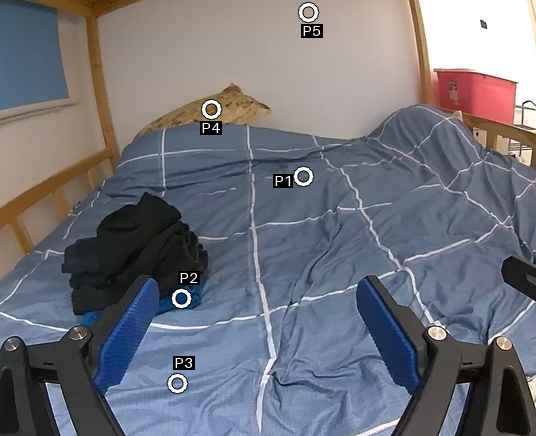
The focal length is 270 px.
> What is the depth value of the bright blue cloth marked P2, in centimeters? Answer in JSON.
{"value_cm": 44.4}
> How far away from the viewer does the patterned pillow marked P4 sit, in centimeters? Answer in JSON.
{"value_cm": 102.4}
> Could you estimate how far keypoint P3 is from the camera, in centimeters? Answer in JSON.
{"value_cm": 29.7}
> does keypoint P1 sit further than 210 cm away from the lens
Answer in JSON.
{"value": false}
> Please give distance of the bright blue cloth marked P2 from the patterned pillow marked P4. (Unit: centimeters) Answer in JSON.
{"value_cm": 83.1}
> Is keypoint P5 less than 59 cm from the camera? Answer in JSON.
{"value": false}
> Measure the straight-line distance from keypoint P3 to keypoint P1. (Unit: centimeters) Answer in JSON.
{"value_cm": 76.2}
